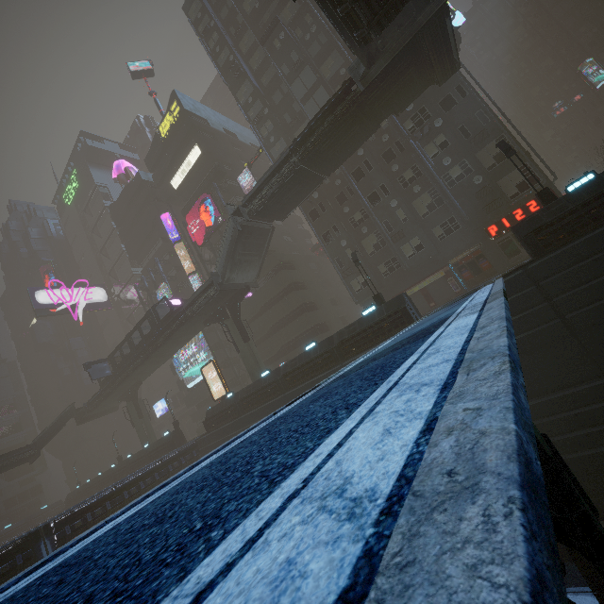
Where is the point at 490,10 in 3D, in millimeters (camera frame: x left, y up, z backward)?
(-38439, 59440, -61656)

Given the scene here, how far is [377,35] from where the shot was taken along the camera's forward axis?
15.5 meters

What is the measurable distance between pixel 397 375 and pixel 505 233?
27.5 meters

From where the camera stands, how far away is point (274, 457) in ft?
7.29

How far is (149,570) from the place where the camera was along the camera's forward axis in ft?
4.33

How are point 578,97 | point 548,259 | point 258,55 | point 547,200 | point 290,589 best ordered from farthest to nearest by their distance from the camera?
point 578,97, point 258,55, point 547,200, point 548,259, point 290,589

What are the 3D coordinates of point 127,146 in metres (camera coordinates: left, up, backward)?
(44.76, 39.90, -77.62)

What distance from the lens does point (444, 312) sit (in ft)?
32.4

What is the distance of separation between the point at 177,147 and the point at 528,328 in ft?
159

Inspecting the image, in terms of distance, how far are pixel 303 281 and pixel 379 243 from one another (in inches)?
488

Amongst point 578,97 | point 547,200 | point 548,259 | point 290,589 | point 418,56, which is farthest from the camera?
point 578,97

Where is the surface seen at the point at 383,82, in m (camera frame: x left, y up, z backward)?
(-5.22, 14.03, -19.31)

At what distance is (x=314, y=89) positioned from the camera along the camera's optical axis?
3077 cm

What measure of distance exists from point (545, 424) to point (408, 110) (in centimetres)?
2548

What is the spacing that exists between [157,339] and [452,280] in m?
31.7

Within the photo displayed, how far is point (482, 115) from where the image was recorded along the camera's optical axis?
81.1 feet

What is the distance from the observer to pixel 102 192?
6900 centimetres

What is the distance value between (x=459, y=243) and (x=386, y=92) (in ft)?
44.2

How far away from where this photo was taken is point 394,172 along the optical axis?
28.8 m

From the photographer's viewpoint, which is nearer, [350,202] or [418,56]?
[418,56]

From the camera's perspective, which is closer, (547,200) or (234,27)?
(547,200)

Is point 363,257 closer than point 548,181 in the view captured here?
No

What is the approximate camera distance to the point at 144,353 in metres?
36.4
